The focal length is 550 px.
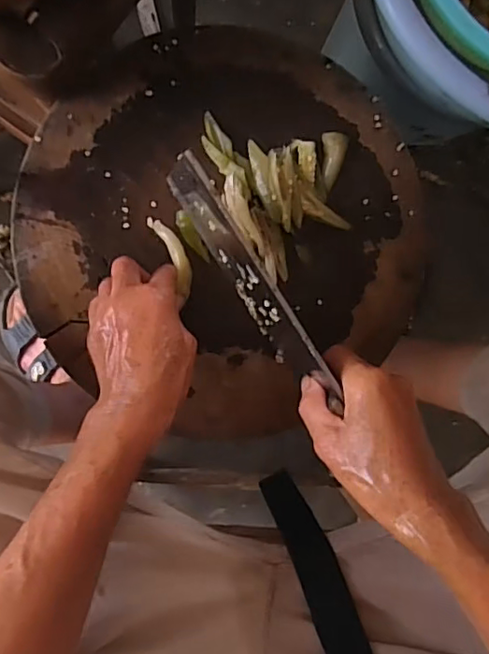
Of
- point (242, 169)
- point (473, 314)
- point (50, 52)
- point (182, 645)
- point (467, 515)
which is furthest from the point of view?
point (473, 314)

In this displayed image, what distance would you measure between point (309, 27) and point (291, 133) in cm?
36.7

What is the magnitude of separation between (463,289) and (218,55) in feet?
1.699

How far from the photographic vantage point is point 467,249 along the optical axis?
2.645 ft

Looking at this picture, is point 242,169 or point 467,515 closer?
point 467,515

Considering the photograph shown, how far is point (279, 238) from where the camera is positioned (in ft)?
1.560

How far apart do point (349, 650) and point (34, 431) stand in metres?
0.332

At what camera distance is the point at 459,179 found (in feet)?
2.609

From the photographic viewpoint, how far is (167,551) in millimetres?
394

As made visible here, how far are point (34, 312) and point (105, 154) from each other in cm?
14.4

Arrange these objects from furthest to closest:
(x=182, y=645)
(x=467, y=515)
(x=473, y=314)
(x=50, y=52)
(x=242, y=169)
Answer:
(x=473, y=314) > (x=242, y=169) > (x=50, y=52) > (x=182, y=645) > (x=467, y=515)

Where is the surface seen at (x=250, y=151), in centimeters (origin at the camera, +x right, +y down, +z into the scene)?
(0.5, -14.8, 46.3)

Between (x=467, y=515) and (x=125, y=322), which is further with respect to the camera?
(x=125, y=322)

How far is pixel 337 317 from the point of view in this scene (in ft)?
1.599

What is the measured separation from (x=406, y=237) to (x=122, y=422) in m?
0.296

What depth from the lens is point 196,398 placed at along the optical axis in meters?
0.474

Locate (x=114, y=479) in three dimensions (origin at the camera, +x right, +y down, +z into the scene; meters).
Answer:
(-0.078, 0.092, 0.334)

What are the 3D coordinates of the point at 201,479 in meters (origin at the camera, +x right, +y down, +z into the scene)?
(-0.054, 0.192, 0.702)

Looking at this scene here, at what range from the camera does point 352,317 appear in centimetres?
48.8

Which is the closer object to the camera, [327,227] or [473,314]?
[327,227]

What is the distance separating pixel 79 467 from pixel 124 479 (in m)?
0.029

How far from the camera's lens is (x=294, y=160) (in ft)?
1.525

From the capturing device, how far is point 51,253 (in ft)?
1.506
